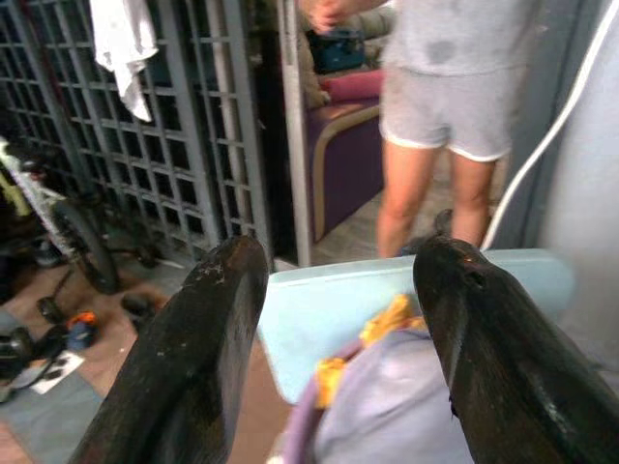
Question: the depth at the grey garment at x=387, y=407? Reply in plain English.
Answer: The grey garment at x=387, y=407 sits about 26.4 centimetres away.

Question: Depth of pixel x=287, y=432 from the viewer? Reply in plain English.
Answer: 31.7 centimetres from the camera.

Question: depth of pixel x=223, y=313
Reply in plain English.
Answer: Depth: 6.6 centimetres.

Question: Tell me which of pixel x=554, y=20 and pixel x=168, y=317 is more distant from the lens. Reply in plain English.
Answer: Pixel x=554, y=20 lies farther out.

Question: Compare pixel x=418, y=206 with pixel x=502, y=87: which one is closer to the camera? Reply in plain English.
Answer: Pretty sure it's pixel x=502, y=87.

